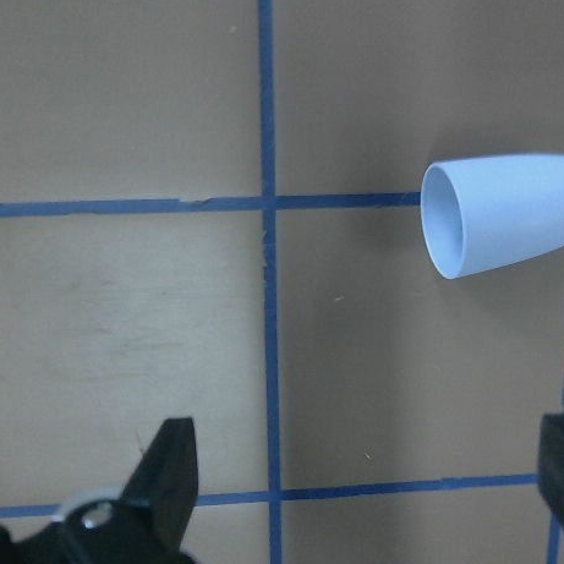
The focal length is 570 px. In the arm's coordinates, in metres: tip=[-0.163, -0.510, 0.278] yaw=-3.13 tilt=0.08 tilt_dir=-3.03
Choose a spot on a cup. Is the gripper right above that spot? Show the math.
Cup: pixel (496, 211)
Spot straight below the gripper: (321, 267)
Error right in the picture ≈ 0.106 m
Error up in the picture ≈ 0.045 m
Picture right, in the arm's axes = (cos(yaw), sin(yaw)) = (cos(-3.13), sin(-3.13)) = (-1.000, -0.012)
Picture up, in the arm's axes = (-sin(yaw), cos(yaw)) = (0.012, -1.000)
Move = error right × picture right + error up × picture up = 0.106 × (-1.000, -0.012) + 0.045 × (0.012, -1.000) = (-0.105, -0.046) m
New position = tip + move = (-0.163, -0.510) + (-0.105, -0.046) = (-0.268, -0.556) m
Distance to move = √((-0.105)² + (-0.046)²) = 0.115 m
Lined up (within 0.02 m)? 0.115 ≥ 0.02, so no
